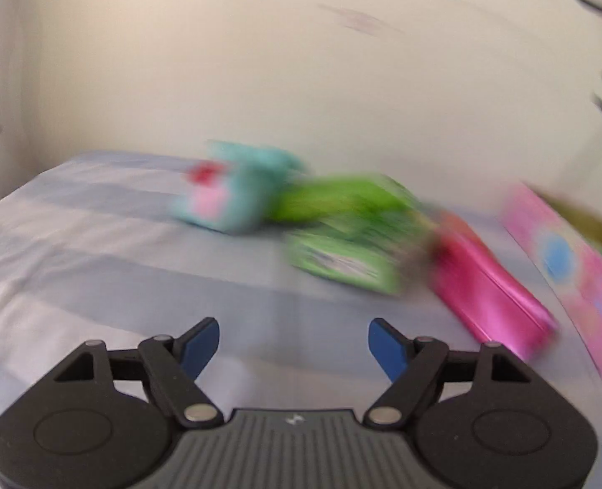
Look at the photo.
Determine the distance from the spot at pixel (378, 245) to the spot at pixel (249, 256). In m, please. A rough figure will do.
0.10 m
In the actual world, the spot at pixel (531, 264) is how far from the spot at pixel (312, 238)? In m, please. A rough figure will do.
0.28 m
depth of the spot at pixel (531, 264)
In m, please. A rough figure will do.
0.30 m
Compare the depth of the spot at pixel (259, 54) and the spot at pixel (378, 245); which is closer to the camera?
the spot at pixel (378, 245)
Distance of the spot at pixel (312, 238) from the lens? In m, please. A rough figure will do.
0.23 m
What's the camera's distance to the spot at pixel (491, 249)? In m, please. A rough figure will do.
0.31 m
Please report the distance between the lens and the spot at pixel (60, 123). In m, please. A rough figure will do.
0.37 m
